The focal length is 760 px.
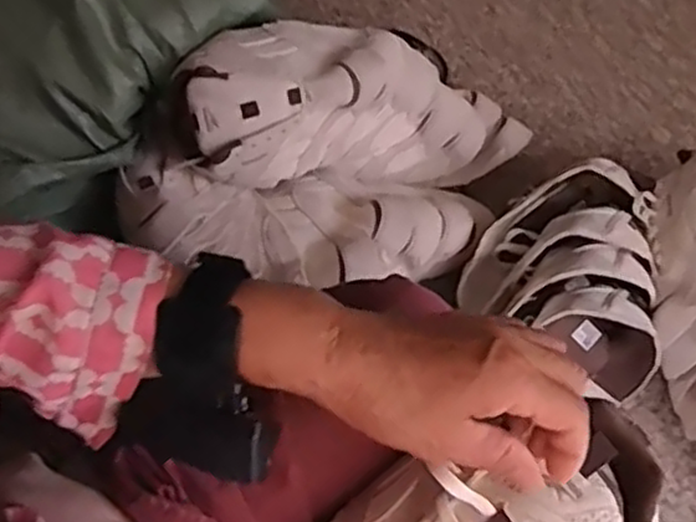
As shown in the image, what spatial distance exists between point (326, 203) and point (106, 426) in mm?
513

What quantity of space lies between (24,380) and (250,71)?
1.616 feet

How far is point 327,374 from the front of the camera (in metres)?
0.321

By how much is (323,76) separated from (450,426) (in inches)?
20.37

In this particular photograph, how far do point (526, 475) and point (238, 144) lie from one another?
49.8 cm

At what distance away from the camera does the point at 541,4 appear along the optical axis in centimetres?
107.4

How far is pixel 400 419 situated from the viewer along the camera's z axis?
323mm

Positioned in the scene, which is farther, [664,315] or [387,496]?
[664,315]

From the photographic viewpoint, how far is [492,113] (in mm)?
974

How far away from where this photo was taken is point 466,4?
3.536ft

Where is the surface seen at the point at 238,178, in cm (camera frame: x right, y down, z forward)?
(-11.4, -8.4, 79.1)

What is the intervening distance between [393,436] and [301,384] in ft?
0.151

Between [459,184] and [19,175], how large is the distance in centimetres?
50.1

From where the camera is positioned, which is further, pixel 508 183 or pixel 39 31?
pixel 508 183

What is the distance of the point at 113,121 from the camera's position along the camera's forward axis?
73.9cm

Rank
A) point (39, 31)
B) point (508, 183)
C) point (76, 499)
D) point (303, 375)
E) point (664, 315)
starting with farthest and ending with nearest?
point (508, 183)
point (664, 315)
point (39, 31)
point (76, 499)
point (303, 375)

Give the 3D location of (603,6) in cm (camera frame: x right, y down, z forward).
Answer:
(34.7, -34.3, 107.3)

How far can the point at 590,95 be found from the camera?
1019 millimetres

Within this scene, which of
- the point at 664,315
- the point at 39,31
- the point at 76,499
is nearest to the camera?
the point at 76,499

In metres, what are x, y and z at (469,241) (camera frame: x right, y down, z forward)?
(0.136, -0.020, 0.864)

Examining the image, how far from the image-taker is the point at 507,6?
3.531 ft

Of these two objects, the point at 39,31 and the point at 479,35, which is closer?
the point at 39,31

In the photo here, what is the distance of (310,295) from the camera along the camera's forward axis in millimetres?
337
